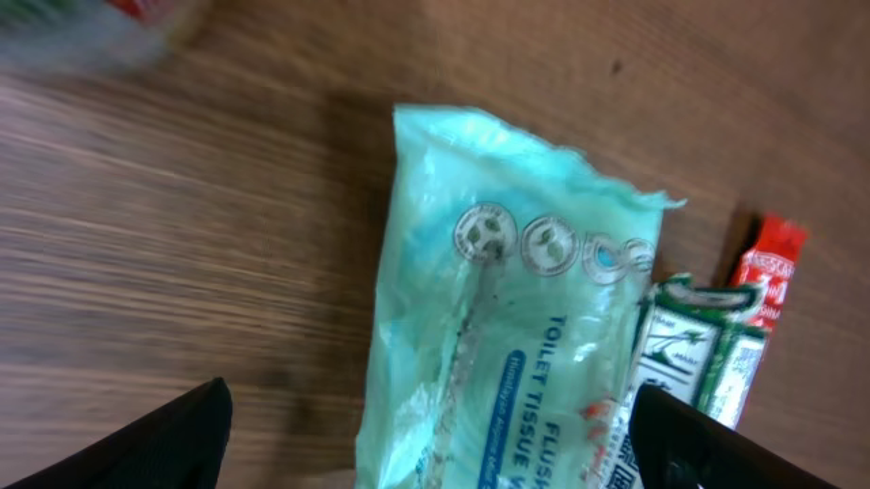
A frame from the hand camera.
how far forward must the claw go to be level with the packet at pixel x=521, y=239
[millimetres] Reply in plain English.
Answer:
The approach-axis offset between the TCP and the packet at pixel x=521, y=239 is 23 millimetres.
The packet at pixel x=521, y=239 right of the gripper? (Y/N)
Answer:
Y
